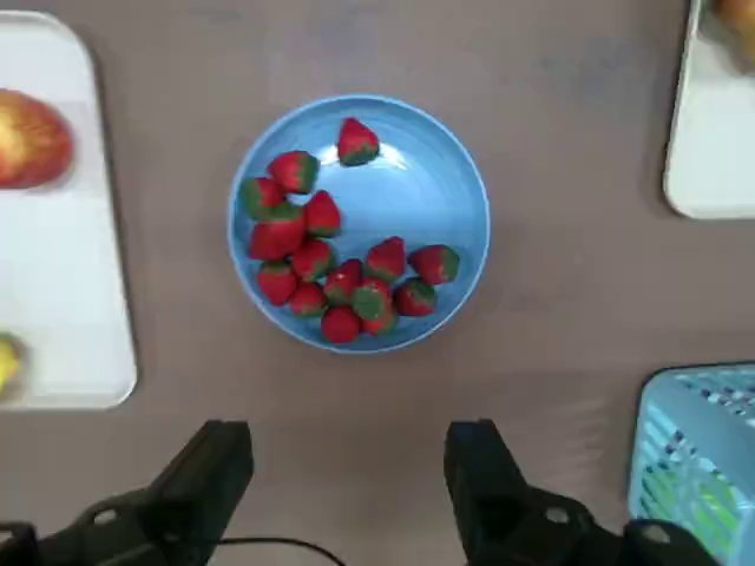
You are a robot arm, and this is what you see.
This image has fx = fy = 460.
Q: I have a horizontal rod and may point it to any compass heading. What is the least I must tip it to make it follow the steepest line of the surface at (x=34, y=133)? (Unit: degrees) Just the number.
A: 74
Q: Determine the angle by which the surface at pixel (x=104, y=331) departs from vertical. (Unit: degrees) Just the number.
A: 90
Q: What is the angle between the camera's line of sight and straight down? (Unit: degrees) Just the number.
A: 16
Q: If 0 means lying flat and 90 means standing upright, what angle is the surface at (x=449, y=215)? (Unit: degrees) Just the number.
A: 13
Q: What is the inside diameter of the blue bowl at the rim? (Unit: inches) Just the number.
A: 7.5
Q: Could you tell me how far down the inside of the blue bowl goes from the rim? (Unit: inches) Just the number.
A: 0.9
